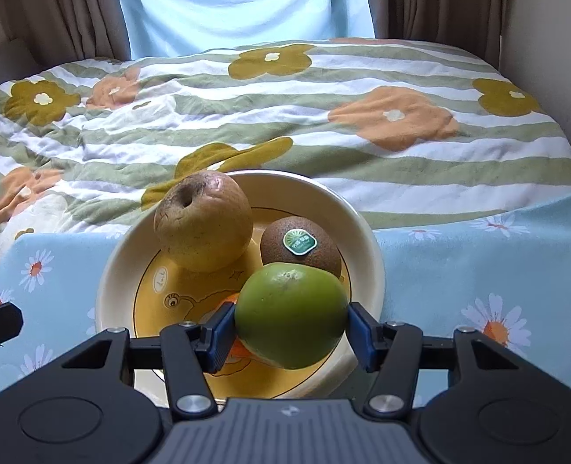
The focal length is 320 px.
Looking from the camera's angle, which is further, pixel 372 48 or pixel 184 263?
pixel 372 48

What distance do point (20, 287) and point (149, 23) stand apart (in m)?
1.471

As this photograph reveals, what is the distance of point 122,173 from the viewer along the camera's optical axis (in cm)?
69.2

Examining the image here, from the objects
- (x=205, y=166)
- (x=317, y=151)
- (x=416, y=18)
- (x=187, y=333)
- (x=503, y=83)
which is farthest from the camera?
(x=416, y=18)

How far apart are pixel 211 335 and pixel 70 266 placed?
260 mm

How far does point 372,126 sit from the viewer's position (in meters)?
0.654

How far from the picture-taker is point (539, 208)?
0.267m

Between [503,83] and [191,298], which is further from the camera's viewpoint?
[503,83]

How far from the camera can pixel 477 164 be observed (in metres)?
0.546

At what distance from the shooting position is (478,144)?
22.80 inches

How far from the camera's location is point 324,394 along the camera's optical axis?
0.154 m

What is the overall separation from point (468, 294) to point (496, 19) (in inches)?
51.14

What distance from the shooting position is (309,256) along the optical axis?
0.203 m

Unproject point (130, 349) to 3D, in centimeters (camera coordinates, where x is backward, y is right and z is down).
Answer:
(-8.6, -4.6, 3.5)

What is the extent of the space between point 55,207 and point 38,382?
775mm

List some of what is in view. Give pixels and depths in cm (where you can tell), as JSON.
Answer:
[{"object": "large green fruit", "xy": [291, 315], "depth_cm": 11.8}, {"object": "mandarin", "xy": [234, 299]}, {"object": "kiwi", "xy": [300, 244], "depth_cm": 20.7}]

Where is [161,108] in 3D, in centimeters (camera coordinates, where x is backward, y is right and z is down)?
(-83.9, -35.4, -35.0)

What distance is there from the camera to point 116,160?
2.403 ft
